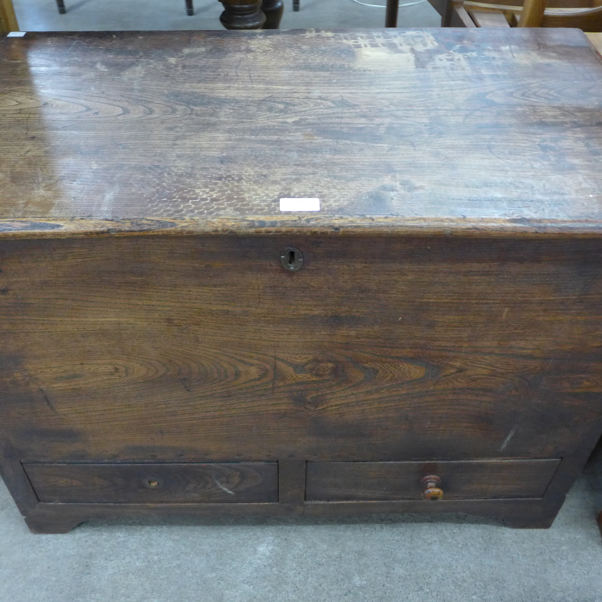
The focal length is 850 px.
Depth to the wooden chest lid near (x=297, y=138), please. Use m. 1.188 metres.
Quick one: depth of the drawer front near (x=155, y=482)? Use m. 1.394 metres.
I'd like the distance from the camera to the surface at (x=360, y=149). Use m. 1.166 metres.
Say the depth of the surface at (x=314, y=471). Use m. 1.383 metres.
